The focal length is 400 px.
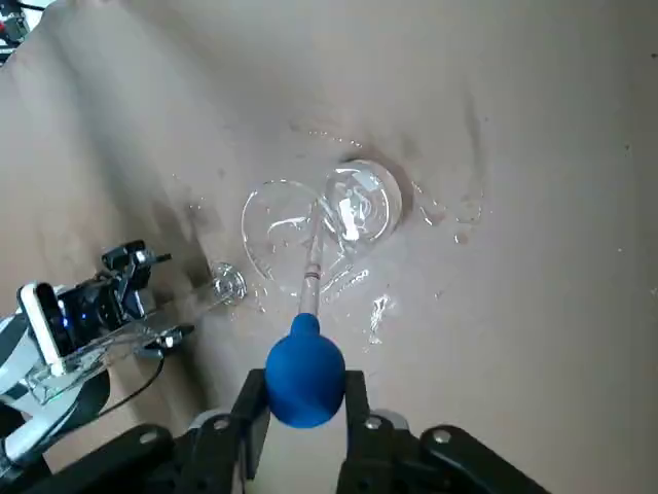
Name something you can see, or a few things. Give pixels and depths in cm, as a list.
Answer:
- pipette (303,371): 13.5 cm

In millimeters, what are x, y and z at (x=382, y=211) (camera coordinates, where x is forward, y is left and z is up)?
(379, -50, 35)

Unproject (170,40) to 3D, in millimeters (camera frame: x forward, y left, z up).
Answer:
(453, 184, 238)

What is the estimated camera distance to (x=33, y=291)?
37.1cm

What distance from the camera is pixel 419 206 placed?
361mm

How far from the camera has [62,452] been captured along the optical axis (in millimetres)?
1194

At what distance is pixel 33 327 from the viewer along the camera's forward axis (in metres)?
0.371

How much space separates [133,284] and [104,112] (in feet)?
0.915

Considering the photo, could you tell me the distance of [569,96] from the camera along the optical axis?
0.911ft

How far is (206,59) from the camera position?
0.434 meters

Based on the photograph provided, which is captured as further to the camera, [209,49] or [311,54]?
[209,49]

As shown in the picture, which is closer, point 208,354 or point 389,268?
point 389,268

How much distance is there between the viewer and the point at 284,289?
0.484 m

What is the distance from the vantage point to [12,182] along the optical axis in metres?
0.775

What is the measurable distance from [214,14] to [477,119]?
0.292 m

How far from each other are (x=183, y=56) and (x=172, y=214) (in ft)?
0.676

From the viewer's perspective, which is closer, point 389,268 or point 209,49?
point 389,268

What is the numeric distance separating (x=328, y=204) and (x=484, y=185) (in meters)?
0.154
